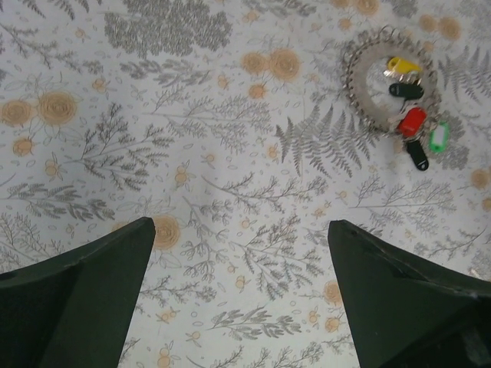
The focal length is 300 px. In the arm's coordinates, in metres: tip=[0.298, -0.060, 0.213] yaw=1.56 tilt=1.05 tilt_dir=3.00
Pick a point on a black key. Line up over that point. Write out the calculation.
Black key: at (400, 90)
Where the gripper would land: (204, 231)
Gap right in the image ≈ 0.270 m
Gap up in the image ≈ 0.199 m
Image right, in the arm's axes = (cos(yaw), sin(yaw)) = (cos(1.56), sin(1.56)) = (0.011, 1.000)
Image up, in the arm's axes = (-sin(yaw), cos(yaw)) = (-1.000, 0.011)
Move = gap right · image right + gap up · image up = 0.270 · (0.011, 1.000) + 0.199 · (-1.000, 0.011) = (-0.196, 0.272) m
Target = tip + move = (0.298, -0.060) + (-0.196, 0.272) = (0.102, 0.212) m
Distance to move = √((-0.196)² + 0.272²) = 0.335 m
Already lined up (within 0.02 m)? 0.335 ≥ 0.02, so no
